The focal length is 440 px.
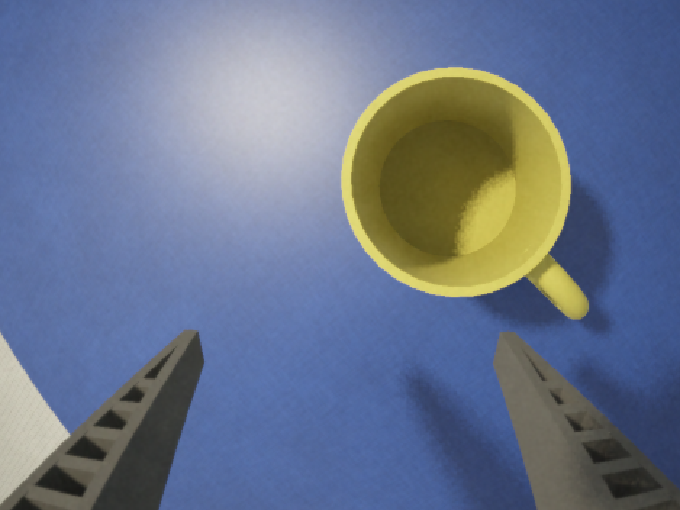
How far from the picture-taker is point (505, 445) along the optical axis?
212mm

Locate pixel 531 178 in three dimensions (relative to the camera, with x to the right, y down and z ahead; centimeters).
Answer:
(7.4, -3.1, 15.9)

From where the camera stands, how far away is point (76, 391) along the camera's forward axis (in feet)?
0.889

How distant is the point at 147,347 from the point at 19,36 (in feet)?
0.854

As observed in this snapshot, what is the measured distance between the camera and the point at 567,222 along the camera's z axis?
193 mm

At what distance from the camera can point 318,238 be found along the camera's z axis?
0.219 meters

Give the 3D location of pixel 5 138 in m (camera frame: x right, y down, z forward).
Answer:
(-0.254, -0.093, 0.259)

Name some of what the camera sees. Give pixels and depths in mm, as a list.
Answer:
- mug (460, 187): 198 mm

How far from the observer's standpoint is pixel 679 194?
6.99 inches

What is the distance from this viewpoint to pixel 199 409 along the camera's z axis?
0.814 feet

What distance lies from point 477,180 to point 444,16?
0.085m

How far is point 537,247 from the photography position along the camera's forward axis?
12.6cm

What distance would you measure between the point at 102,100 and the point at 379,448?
0.267 metres

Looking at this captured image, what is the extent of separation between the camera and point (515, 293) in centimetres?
20.3
